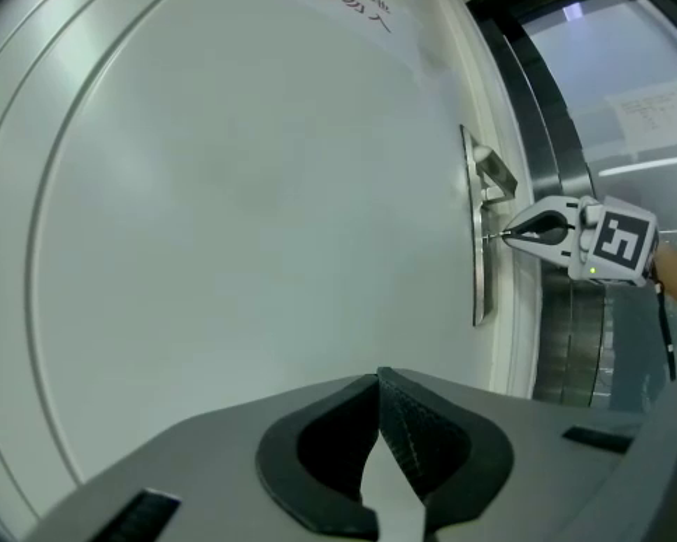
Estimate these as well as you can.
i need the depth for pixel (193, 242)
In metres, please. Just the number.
0.116
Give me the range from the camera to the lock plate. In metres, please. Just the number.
0.269
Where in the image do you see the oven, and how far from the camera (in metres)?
No oven in this image.
